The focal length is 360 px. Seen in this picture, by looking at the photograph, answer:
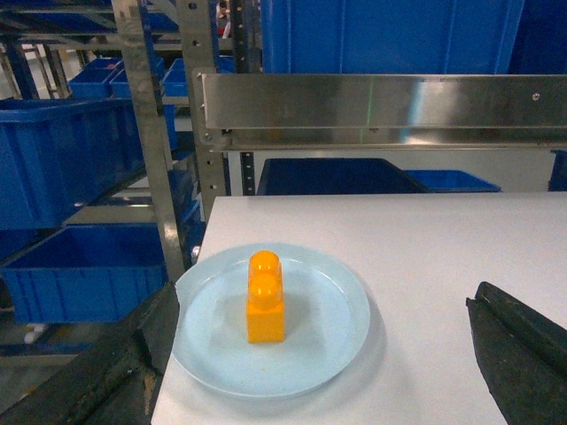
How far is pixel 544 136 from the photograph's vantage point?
20.04 inches

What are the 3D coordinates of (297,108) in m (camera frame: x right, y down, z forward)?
(0.010, -0.145, 0.461)

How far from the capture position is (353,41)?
437mm

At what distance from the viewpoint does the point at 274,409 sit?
0.26 meters

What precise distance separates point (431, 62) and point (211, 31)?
1.035ft

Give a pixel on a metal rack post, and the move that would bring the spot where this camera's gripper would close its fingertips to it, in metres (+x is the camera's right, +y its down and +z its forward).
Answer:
[156,134], offset (-0.224, -0.162, 0.476)

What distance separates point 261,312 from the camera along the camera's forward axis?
0.29m

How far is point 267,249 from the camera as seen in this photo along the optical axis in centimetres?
40.4

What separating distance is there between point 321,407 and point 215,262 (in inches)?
7.13

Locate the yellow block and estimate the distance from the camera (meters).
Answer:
(264, 297), 0.283 meters

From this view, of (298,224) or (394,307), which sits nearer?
(394,307)

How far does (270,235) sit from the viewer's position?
0.45m

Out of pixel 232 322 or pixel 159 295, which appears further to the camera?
pixel 232 322

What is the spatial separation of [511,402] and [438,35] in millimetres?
465

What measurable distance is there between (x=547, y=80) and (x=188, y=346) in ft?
1.76

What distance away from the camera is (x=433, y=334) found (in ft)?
1.04

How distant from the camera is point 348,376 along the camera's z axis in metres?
0.28

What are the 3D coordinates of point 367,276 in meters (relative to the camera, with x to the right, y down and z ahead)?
(0.084, 0.061, 0.386)

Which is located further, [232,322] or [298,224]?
[298,224]
